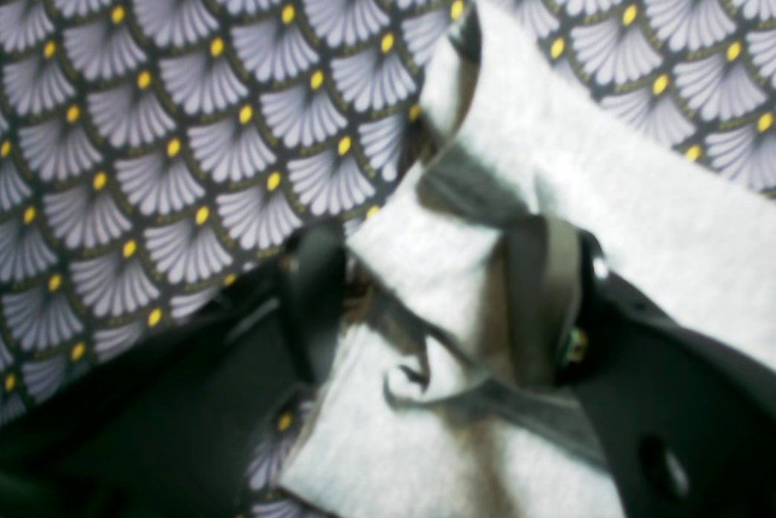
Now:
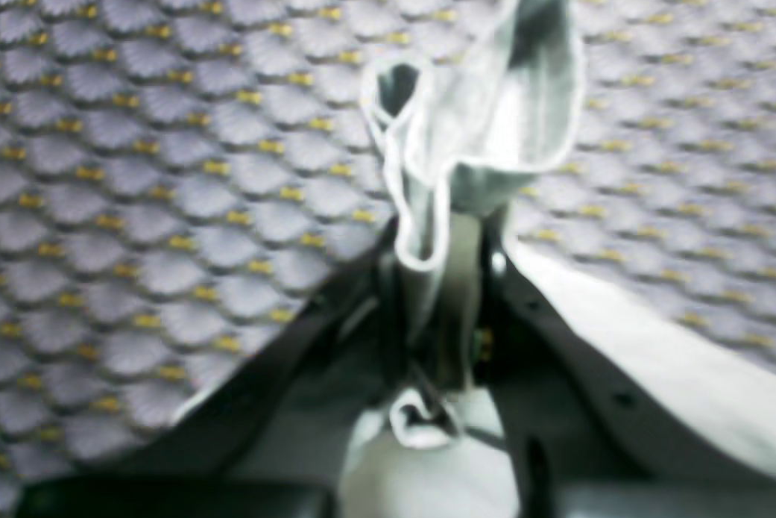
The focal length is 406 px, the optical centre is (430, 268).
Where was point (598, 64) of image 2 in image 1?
out of view
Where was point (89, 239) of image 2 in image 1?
[254, 199]
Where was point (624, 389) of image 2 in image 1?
on the gripper
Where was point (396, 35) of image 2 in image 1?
out of view
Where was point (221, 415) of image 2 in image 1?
on the gripper
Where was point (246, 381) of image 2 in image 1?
on the gripper
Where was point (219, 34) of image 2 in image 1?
out of view
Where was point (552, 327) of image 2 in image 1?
on the gripper
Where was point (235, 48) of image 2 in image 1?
out of view
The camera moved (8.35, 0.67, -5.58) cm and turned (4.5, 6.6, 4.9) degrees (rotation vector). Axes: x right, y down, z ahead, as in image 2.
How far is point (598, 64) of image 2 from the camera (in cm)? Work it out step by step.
In image 1: out of view, so can't triangulate
Depth ≈ 22.9 cm
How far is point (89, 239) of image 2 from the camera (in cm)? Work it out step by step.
In image 1: (254, 199)
Lens distortion: small
Without the rotation = (254, 199) rotated by (-4.5, -6.6, -4.9) degrees = (193, 246)
Shift in x = 193 − 89 = 104 px
Pixels from centre = 193 − 430 = -237 px
Depth = (focal length × move right − pixels from centre × move ahead) / shift = (406 × 8.35 − (-237) × (-5.58)) / 104 = (3390.1 − 1322.46) / 104 = 2067.64 / 104 = 19.9 cm
